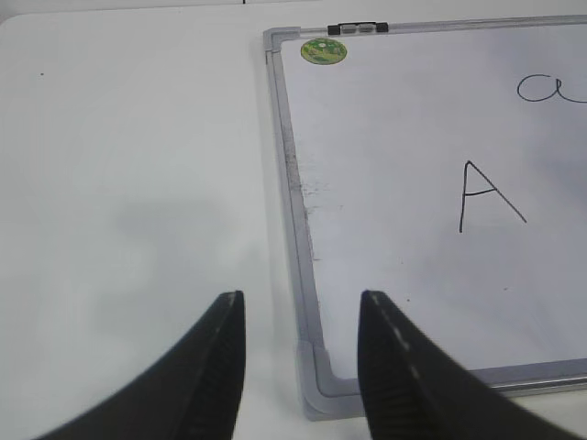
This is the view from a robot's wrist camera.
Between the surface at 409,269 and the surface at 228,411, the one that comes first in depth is the surface at 228,411.
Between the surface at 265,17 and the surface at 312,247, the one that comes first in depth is the surface at 312,247.
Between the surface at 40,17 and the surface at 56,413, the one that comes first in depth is the surface at 56,413.
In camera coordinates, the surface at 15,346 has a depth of 31 cm.
